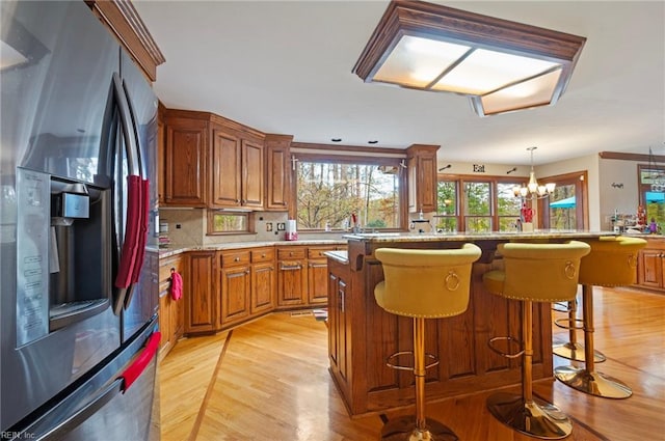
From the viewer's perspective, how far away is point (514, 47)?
191cm

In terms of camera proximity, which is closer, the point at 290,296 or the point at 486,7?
the point at 486,7

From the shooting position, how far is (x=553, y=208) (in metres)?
6.66

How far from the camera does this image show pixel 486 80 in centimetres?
219

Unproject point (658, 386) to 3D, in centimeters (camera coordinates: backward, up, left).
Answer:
(-216, -118, -232)

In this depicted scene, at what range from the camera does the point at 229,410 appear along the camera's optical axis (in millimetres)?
1926

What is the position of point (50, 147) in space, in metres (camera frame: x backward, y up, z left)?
(-0.71, 0.17, 0.66)

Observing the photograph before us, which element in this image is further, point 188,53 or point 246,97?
point 246,97

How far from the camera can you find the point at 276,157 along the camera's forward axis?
14.1 feet

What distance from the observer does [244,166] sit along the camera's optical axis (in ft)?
12.7

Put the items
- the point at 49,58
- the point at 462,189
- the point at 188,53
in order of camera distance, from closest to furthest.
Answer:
the point at 49,58 → the point at 188,53 → the point at 462,189

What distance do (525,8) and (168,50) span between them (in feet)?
7.76

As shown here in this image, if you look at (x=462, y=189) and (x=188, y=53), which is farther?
(x=462, y=189)

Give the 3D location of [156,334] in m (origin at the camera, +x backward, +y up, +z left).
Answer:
(-1.26, -0.47, 0.73)

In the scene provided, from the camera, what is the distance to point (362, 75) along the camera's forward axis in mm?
2332

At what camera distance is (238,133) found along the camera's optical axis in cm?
381

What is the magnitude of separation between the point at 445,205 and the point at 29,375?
6.43 metres

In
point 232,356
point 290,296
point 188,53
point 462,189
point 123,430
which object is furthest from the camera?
point 462,189

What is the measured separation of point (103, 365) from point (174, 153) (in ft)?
9.42

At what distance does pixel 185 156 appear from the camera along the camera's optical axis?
3.33 metres

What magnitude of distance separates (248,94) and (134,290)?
2.43 meters

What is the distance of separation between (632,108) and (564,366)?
3.09 metres

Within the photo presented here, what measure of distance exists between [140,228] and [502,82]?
2471 millimetres
